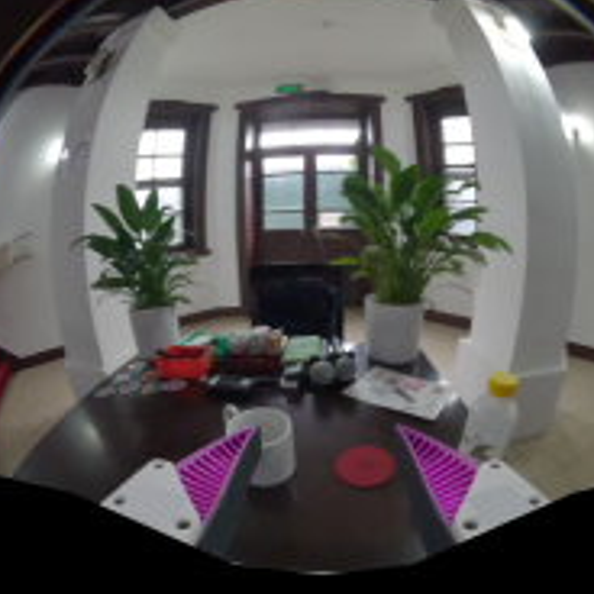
Question: What's the range from the camera to the dark chair at (298, 298), in m? Answer in JSON.
Answer: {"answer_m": 1.15}

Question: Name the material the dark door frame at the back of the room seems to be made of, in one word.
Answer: Wood

Question: How far would I have to move to get from the spot at pixel (234, 321) to the dark chair at (298, 298) in a straight line, in m? Answer in JSON.
Answer: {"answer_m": 2.54}

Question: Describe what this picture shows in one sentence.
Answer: A gripper with purple-ribbed fingers reaches over a dark table holding a mug, a red disc, a bottle and assorted small items, with two potted plants, a chair and a glazed door behind it.

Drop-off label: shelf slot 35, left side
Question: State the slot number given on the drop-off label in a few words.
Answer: Slot 35

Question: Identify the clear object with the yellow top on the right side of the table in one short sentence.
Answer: It is a bottle with a yellow cap.

